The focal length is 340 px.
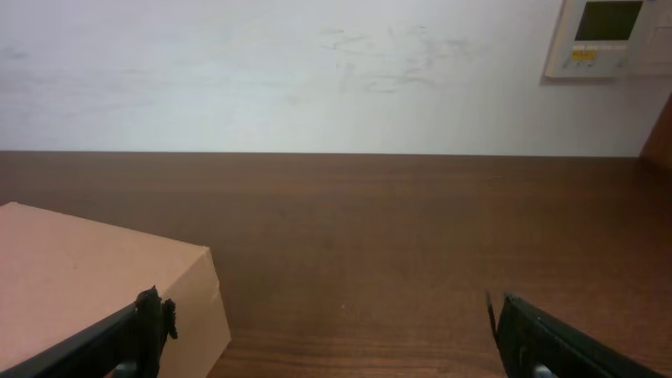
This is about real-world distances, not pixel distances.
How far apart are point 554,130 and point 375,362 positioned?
1.786 ft

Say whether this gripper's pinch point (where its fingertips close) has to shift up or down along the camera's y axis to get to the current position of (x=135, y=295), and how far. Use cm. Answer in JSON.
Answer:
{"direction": "down", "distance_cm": 2.6}

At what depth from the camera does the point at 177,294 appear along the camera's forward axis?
8.09 inches

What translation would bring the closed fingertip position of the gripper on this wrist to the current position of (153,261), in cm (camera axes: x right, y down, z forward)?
(-11.3, 1.2, 12.0)

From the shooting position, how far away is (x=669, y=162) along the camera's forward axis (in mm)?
580

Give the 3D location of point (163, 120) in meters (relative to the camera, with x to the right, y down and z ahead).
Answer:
(-0.305, -0.123, 0.610)

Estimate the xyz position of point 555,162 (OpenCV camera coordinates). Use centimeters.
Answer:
(39.3, -4.6, 59.5)

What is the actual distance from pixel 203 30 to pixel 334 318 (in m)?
0.482

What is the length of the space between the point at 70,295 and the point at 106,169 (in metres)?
0.450

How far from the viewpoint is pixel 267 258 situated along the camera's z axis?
373 millimetres

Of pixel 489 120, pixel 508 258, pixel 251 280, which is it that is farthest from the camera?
pixel 489 120

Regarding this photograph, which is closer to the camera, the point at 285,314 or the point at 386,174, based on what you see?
the point at 285,314

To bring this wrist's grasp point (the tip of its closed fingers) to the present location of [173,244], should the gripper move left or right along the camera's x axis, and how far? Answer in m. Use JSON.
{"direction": "left", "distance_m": 0.107}

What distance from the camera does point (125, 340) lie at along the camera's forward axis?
0.076 meters

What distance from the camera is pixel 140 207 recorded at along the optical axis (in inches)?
18.24

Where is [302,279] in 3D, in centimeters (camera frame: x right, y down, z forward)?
(-3.0, 9.2, 34.5)

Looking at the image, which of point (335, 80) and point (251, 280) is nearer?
point (251, 280)

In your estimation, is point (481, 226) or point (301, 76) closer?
point (481, 226)

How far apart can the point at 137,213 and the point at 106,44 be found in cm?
30.7

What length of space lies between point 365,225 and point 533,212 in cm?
23.1

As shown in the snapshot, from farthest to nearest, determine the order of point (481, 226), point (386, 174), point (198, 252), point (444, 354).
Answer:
1. point (386, 174)
2. point (481, 226)
3. point (444, 354)
4. point (198, 252)

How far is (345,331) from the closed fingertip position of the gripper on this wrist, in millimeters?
215

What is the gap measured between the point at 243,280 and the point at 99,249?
14.5cm

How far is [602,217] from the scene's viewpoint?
0.444 metres

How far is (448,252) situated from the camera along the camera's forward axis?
38.2 centimetres

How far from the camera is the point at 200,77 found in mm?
573

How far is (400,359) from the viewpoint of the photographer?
268 millimetres
